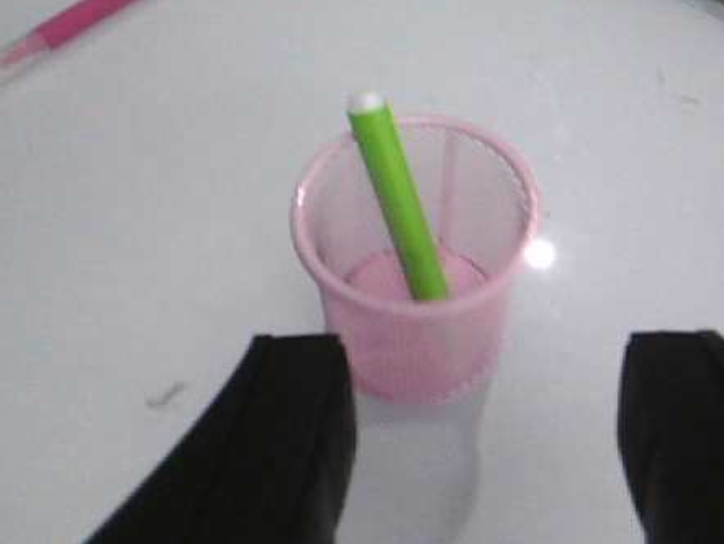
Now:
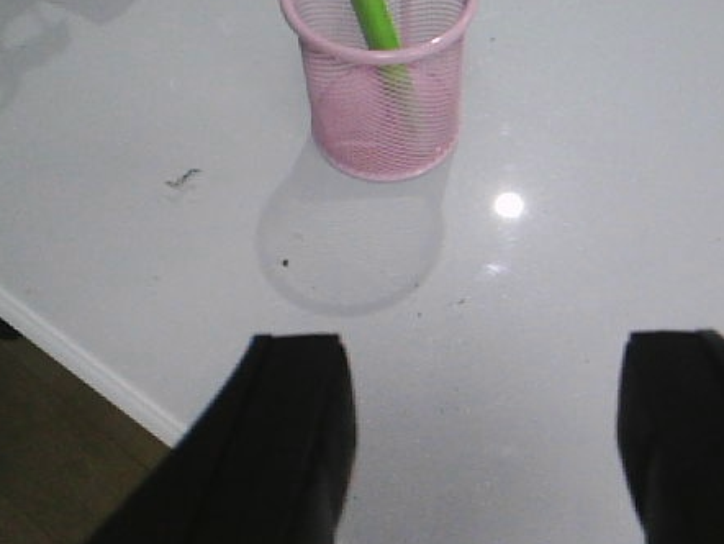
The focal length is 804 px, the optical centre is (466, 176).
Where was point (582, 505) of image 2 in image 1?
out of view
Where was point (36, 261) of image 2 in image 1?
out of view
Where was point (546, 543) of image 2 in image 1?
out of view
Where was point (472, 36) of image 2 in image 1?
hidden
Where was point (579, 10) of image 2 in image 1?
[651, 179]
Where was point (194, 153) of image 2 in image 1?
[184, 362]
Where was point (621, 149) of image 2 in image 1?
hidden
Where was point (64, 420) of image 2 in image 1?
hidden
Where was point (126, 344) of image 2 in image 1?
out of view
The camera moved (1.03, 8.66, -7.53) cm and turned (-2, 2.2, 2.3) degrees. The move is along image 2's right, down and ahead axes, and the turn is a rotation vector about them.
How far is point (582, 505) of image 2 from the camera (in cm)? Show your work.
Match in image 1: out of view, so can't triangulate
Depth by eye ~ 33.5 cm
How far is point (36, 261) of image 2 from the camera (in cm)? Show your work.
Match in image 1: out of view, so can't triangulate
Depth by eye ~ 38.7 cm
